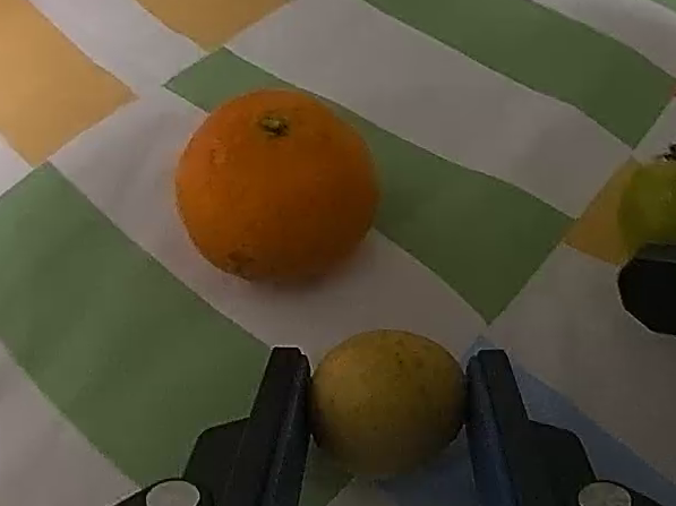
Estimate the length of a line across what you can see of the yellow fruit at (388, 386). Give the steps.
Actual size ≈ 2.5 cm
Opposite edges: (388, 329), (388, 474)
Size in the image = 474 − 329 = 145 px
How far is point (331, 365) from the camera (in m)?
0.112
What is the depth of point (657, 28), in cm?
21.3
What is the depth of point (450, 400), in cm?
11.1
